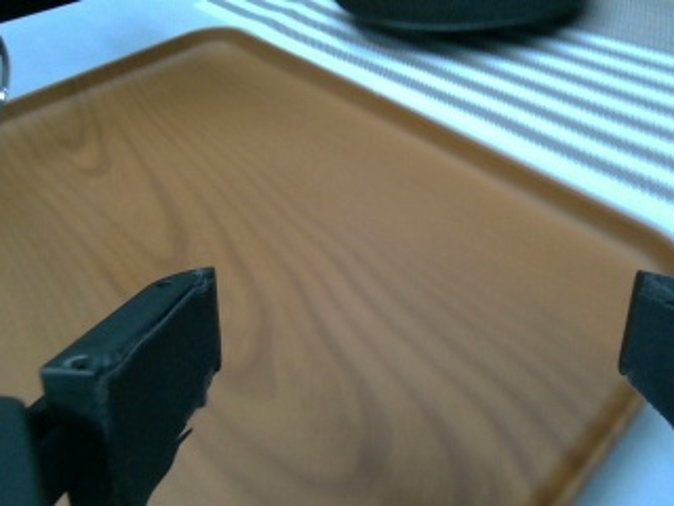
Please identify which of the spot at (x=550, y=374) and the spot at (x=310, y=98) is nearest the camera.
the spot at (x=550, y=374)
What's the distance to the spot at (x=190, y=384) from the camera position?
80 mm
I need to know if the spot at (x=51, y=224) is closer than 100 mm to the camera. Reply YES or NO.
NO
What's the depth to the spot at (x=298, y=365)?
166 mm
